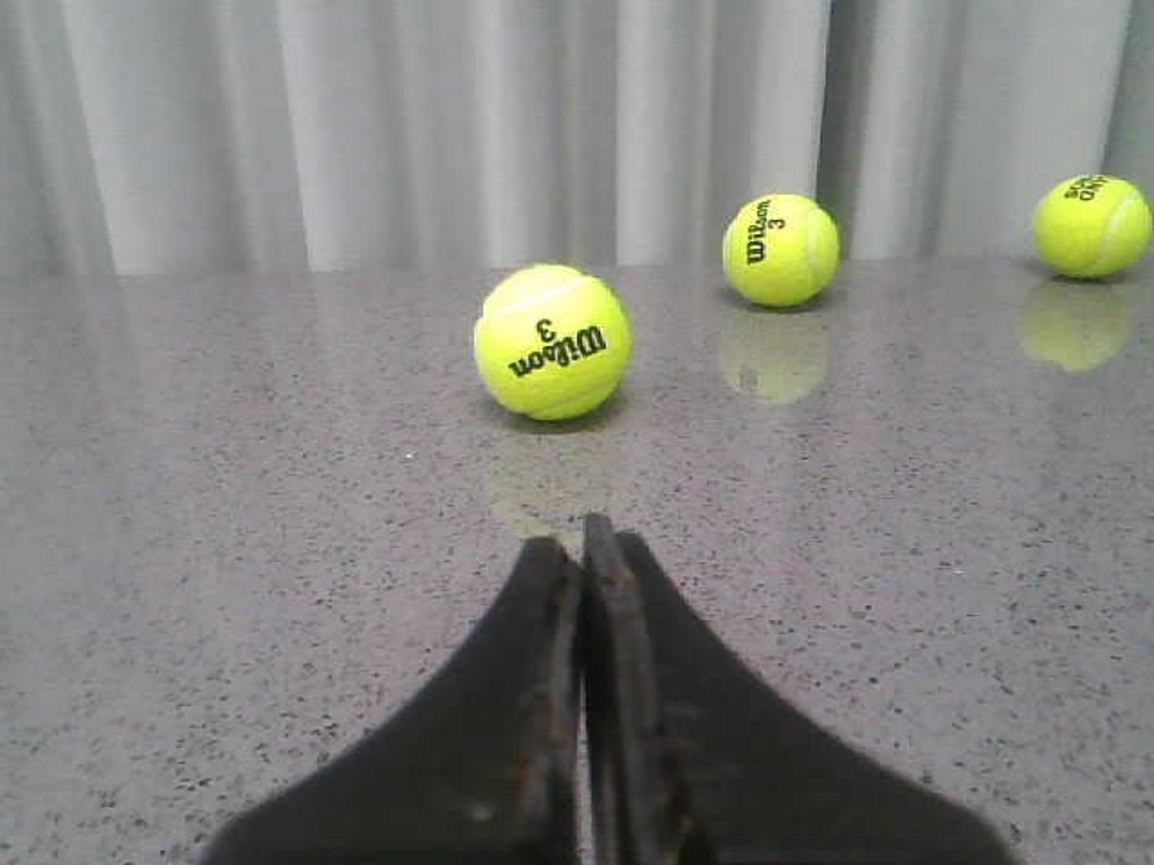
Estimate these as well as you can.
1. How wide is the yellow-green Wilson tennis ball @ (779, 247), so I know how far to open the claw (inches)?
2.5
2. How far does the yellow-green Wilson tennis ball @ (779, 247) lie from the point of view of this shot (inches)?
19.0
